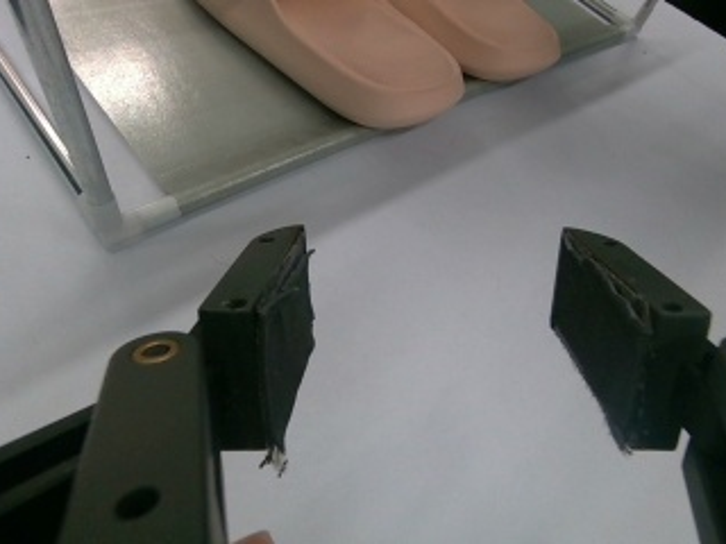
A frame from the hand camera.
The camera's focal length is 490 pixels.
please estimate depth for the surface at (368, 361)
Approximately 22 centimetres.
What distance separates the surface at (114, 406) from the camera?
Approximately 7 centimetres.
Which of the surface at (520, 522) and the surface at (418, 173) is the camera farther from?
The surface at (418, 173).
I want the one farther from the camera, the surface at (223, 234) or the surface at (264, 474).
The surface at (223, 234).
